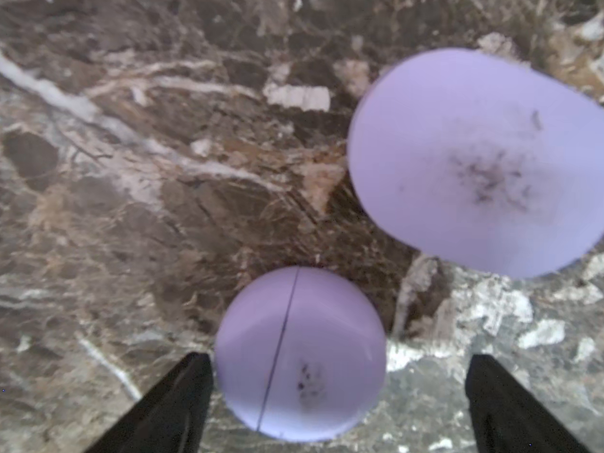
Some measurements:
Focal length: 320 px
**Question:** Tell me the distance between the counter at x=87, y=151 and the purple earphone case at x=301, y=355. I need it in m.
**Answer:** Roughly 0.081 m

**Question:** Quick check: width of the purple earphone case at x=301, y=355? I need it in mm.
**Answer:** Roughly 48 mm

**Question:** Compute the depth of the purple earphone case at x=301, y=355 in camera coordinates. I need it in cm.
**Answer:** Roughly 8.5 cm

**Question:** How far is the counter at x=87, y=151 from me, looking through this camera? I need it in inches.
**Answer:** Roughly 3.7 in

